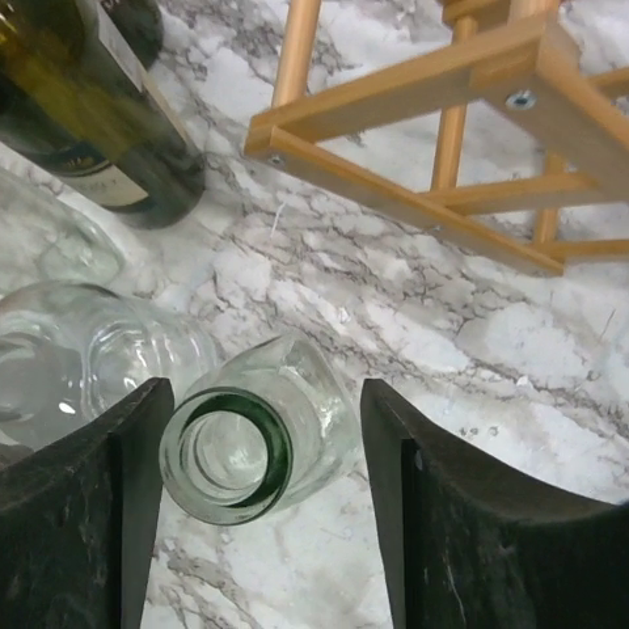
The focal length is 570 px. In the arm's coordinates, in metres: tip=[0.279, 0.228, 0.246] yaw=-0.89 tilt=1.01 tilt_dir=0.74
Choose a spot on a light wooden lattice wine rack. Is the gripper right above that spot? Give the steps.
Light wooden lattice wine rack: pixel (507, 64)
Going straight down, the gripper lands at: (268, 390)
Offset right in the picture: about 0.063 m
Offset up in the picture: about 0.081 m
Picture right, in the arm's axes = (cos(yaw), sin(yaw)) = (cos(-0.89), sin(-0.89)) = (0.629, -0.777)
Picture up, in the arm's axes = (-sin(yaw), cos(yaw)) = (0.777, 0.629)
Move = offset right * picture right + offset up * picture up = 0.063 * (0.629, -0.777) + 0.081 * (0.777, 0.629) = (0.103, 0.002) m
Target = tip + move = (0.279, 0.228) + (0.103, 0.002) = (0.382, 0.230) m
Length of the move = sqrt(0.103^2 + 0.002^2) = 0.103 m
Lined up (within 0.02 m)? 0.103 >= 0.02, so no
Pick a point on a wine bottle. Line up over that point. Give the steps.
Wine bottle: pixel (67, 343)
Going straight down, the gripper lands at: (268, 390)
Offset right in the picture: about -0.094 m
Offset up in the picture: about 0.021 m
Picture right, in the arm's axes = (cos(yaw), sin(yaw)) = (cos(-0.89), sin(-0.89)) = (0.629, -0.777)
Picture up, in the arm's axes = (-sin(yaw), cos(yaw)) = (0.777, 0.629)
Move = offset right * picture right + offset up * picture up = -0.094 * (0.629, -0.777) + 0.021 * (0.777, 0.629) = (-0.043, 0.086) m
Target = tip + move = (0.279, 0.228) + (-0.043, 0.086) = (0.236, 0.314) m
Length of the move = sqrt((-0.043)^2 + 0.086^2) = 0.096 m
Lined up to begin with (within 0.02 m)? 0.096 >= 0.02, so no
